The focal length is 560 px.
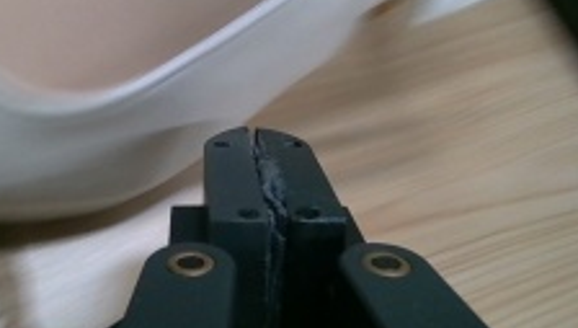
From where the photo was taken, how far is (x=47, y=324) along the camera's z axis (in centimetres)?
11.1

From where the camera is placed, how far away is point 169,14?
157 mm

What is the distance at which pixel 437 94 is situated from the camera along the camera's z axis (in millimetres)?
191

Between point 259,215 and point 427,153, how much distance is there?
10.7cm

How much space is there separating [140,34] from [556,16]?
16.7cm

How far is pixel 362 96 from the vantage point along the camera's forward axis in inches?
6.97

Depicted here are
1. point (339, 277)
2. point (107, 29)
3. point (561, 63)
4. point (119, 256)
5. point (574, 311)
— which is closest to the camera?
point (339, 277)

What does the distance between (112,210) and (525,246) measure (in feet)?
0.402

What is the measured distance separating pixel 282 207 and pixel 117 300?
0.055 meters

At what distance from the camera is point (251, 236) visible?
0.081 meters

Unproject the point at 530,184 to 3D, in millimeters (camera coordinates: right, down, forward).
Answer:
(75, 7, 192)

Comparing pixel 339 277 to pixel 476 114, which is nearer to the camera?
pixel 339 277

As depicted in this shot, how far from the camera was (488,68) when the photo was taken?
209 millimetres

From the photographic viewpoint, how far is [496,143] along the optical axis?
0.193 m

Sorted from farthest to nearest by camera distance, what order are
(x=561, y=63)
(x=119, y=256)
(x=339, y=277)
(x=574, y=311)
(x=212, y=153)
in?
1. (x=561, y=63)
2. (x=574, y=311)
3. (x=119, y=256)
4. (x=212, y=153)
5. (x=339, y=277)

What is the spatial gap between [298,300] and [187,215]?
2.2 centimetres

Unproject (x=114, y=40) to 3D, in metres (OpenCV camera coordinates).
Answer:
(-0.047, -0.034, 0.147)

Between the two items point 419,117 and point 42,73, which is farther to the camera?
point 419,117

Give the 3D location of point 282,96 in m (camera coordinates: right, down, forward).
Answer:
(-0.003, -0.019, 0.164)

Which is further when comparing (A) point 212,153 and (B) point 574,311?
(B) point 574,311

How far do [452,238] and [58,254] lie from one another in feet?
0.357

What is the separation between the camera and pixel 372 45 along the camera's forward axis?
189 mm

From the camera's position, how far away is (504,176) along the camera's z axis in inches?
7.41
